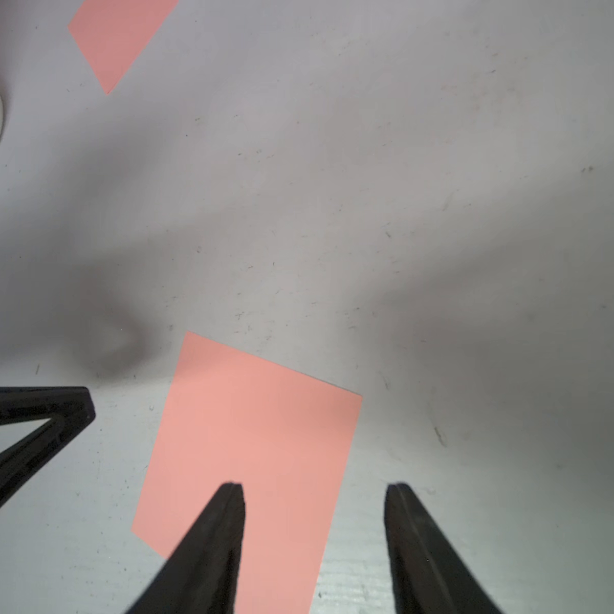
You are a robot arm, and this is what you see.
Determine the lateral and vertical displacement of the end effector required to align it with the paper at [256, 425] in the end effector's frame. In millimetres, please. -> left 31 mm, then down 51 mm
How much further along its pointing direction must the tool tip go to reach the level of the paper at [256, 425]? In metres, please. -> ~0.077 m
